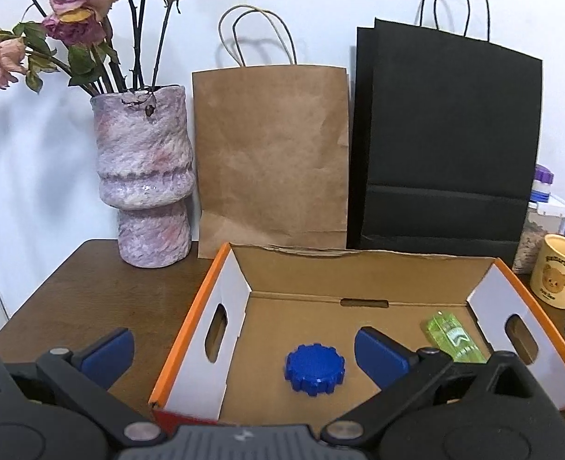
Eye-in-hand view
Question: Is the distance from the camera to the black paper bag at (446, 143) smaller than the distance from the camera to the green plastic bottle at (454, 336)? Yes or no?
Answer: no

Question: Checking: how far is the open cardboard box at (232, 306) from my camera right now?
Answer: 13.5 inches

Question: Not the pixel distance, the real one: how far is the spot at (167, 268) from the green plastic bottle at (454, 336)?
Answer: 14.5 inches

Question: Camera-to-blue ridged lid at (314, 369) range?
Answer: 11.1 inches

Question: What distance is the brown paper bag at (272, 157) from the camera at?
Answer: 17.3 inches

